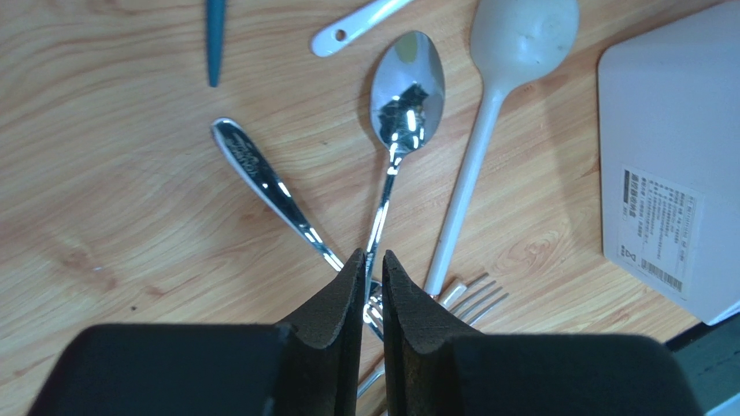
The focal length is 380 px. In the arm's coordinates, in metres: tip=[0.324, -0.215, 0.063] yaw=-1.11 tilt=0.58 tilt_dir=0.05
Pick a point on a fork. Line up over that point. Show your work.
Fork: at (455, 290)
Spot straight below the gripper: (348, 213)
Offset right in the image ≈ 0.067 m
Offset up in the image ≈ -0.057 m
Image right, in the arm's axes = (cos(yaw), sin(yaw)) = (cos(-1.11), sin(-1.11)) = (0.445, -0.896)
Image up, in the arm's axes = (-sin(yaw), cos(yaw)) = (0.896, 0.445)
Move = offset right × image right + offset up × image up = 0.067 × (0.445, -0.896) + (-0.057) × (0.896, 0.445) = (-0.021, -0.085) m
Target = tip + move = (0.324, -0.215) + (-0.021, -0.085) = (0.303, -0.300) m
Length of the move = √((-0.021)² + (-0.085)²) = 0.088 m
Lined up to begin with (within 0.02 m)? 0.088 ≥ 0.02, so no
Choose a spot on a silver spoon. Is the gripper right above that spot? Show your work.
Silver spoon: at (407, 94)
Spot straight below the gripper: (348, 213)
Offset right in the image ≈ 0.026 m
Offset up in the image ≈ 0.061 m
Image right, in the arm's axes = (cos(yaw), sin(yaw)) = (cos(-1.11), sin(-1.11)) = (0.445, -0.896)
Image up, in the arm's axes = (-sin(yaw), cos(yaw)) = (0.896, 0.445)
Move = offset right × image right + offset up × image up = 0.026 × (0.445, -0.896) + 0.061 × (0.896, 0.445) = (0.066, 0.004) m
Target = tip + move = (0.324, -0.215) + (0.066, 0.004) = (0.390, -0.211) m
Length of the move = √(0.066² + 0.004²) = 0.066 m
Lined up (within 0.02 m)? 0.066 ≥ 0.02, so no
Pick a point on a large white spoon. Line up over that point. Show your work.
Large white spoon: at (525, 29)
Spot straight below the gripper: (348, 213)
Offset right in the image ≈ 0.070 m
Offset up in the image ≈ 0.088 m
Image right, in the arm's axes = (cos(yaw), sin(yaw)) = (cos(-1.11), sin(-1.11)) = (0.445, -0.896)
Image up, in the arm's axes = (-sin(yaw), cos(yaw)) = (0.896, 0.445)
Move = offset right × image right + offset up × image up = 0.070 × (0.445, -0.896) + 0.088 × (0.896, 0.445) = (0.110, -0.024) m
Target = tip + move = (0.324, -0.215) + (0.110, -0.024) = (0.434, -0.239) m
Length of the move = √(0.110² + (-0.024)²) = 0.113 m
Lined up to begin with (within 0.02 m)? 0.113 ≥ 0.02, so no
